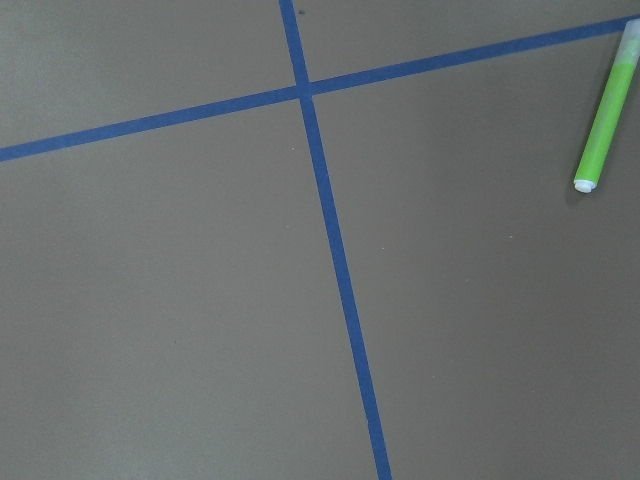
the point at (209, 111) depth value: 35.8 cm
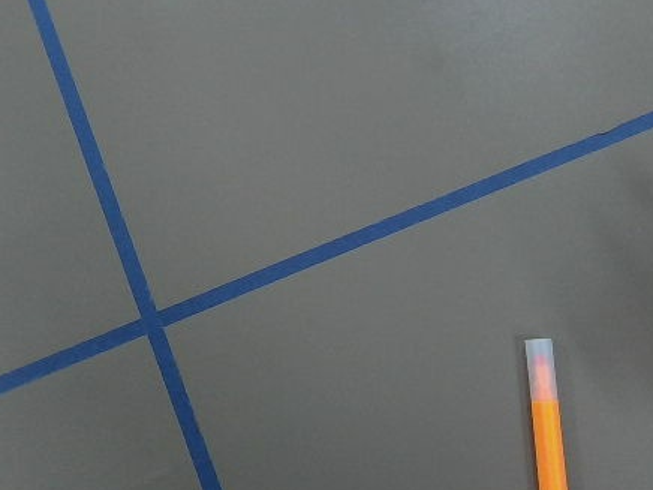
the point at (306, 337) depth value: 41.6 cm
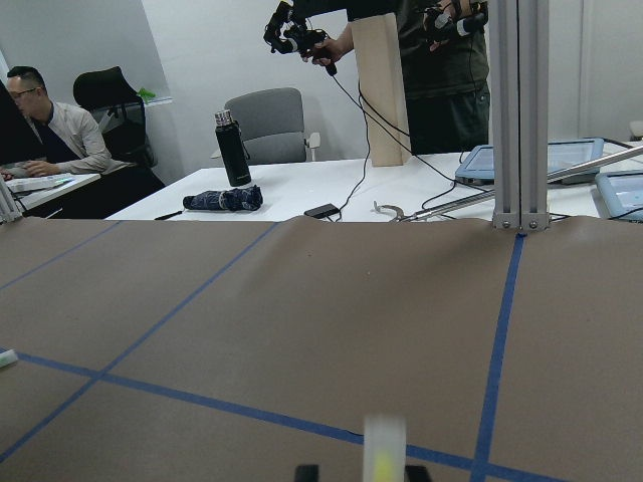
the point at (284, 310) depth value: 55.7 cm
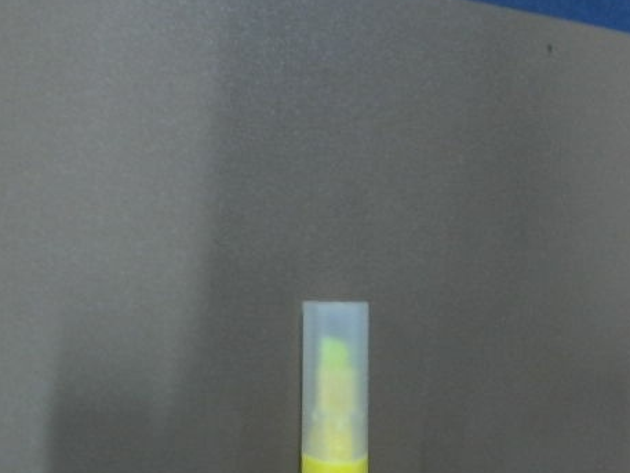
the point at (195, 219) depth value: 15.6 cm
